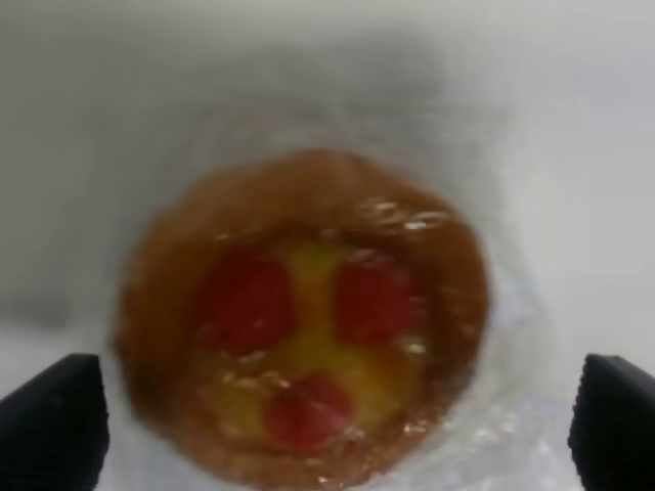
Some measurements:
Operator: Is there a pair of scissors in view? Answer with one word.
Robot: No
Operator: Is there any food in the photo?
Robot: Yes, there is what looks like a baked item.
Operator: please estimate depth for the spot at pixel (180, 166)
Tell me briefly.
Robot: Estimated at 13 centimetres.
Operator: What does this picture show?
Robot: A blurry close-up shows a round brown baked item with a yellow middle and red spots, in clear plastic on a pale surface, with dark gripper fingers at the lower corners.
